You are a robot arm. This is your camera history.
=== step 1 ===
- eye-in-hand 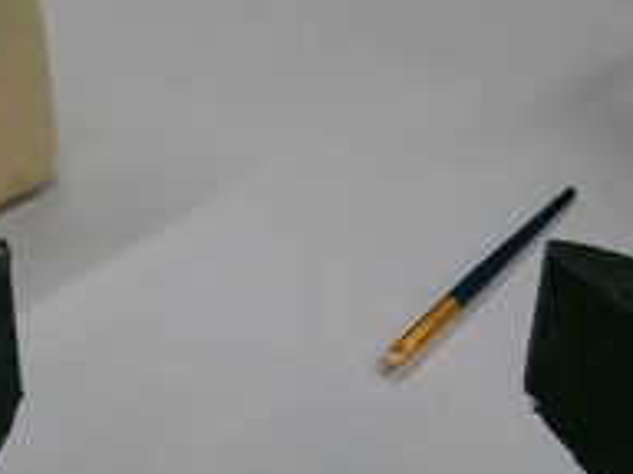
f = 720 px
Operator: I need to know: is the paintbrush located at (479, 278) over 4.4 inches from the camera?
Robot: yep
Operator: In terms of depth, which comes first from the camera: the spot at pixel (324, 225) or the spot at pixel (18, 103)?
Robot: spot at pixel (18, 103)
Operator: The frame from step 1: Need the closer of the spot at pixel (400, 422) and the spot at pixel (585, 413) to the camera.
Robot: spot at pixel (585, 413)
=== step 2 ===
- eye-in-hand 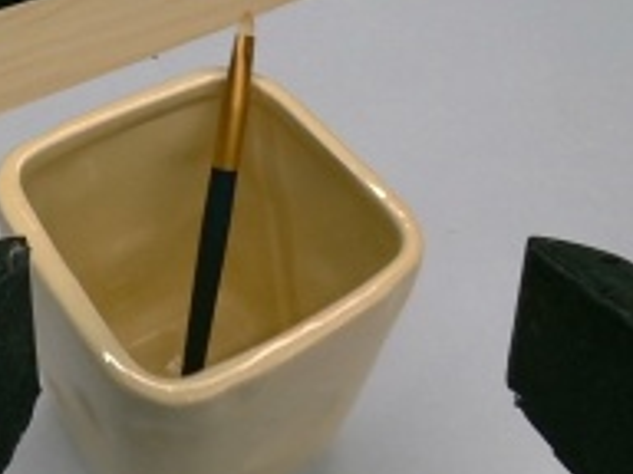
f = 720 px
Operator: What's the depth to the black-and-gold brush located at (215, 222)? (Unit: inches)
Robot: 7.7
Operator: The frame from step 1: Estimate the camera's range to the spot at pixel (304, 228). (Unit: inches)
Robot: 11.6
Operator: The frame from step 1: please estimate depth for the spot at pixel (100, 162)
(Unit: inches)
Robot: 12.3
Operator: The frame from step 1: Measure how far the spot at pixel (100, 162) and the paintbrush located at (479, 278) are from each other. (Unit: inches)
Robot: 6.6
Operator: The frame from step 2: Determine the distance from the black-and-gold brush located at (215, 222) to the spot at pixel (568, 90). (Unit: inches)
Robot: 10.7
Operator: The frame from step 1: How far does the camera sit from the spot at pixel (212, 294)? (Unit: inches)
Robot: 10.1
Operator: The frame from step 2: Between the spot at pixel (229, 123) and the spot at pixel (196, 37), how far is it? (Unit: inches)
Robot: 9.8
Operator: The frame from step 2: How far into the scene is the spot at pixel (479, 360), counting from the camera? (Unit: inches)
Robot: 11.3
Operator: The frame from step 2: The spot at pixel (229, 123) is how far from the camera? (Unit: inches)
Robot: 7.5
